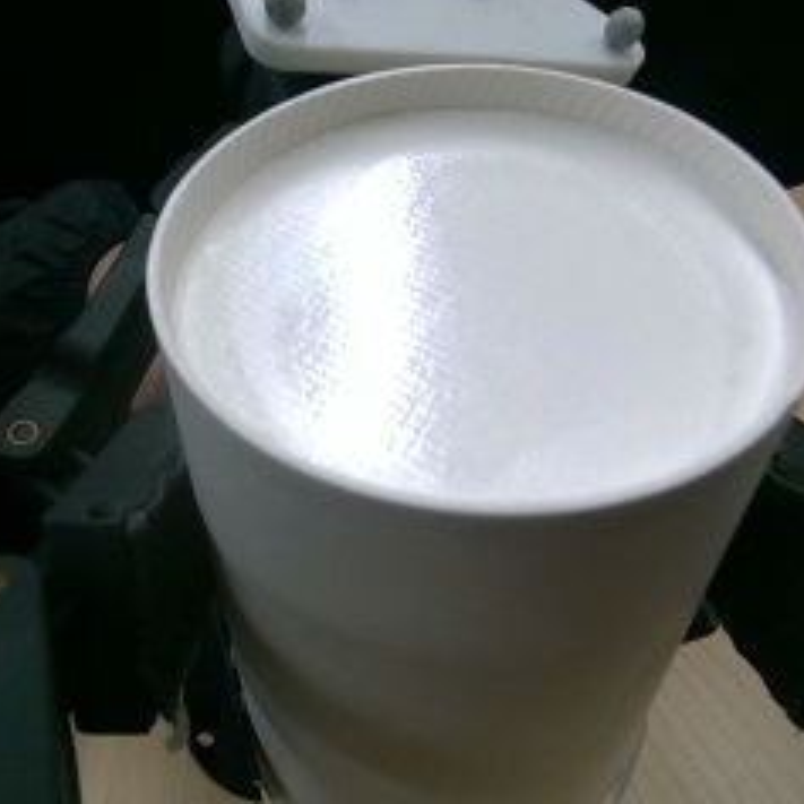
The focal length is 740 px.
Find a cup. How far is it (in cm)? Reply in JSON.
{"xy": [490, 310], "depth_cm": 6.9}
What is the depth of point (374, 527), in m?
0.055
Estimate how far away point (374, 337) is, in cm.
6.7
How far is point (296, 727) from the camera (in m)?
0.082
